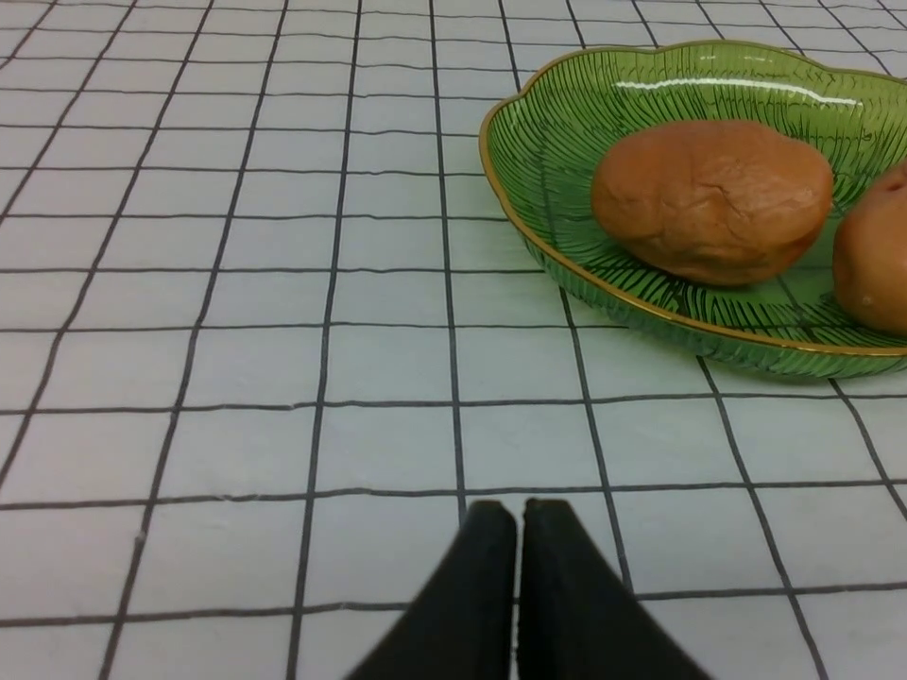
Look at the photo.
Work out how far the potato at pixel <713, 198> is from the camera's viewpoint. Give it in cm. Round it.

32 cm.

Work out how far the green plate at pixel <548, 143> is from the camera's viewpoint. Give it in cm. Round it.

42 cm.

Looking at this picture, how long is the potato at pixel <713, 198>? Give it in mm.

92 mm.

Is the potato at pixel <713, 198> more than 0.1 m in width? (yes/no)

No.

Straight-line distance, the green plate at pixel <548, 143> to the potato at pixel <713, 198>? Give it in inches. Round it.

5 in.

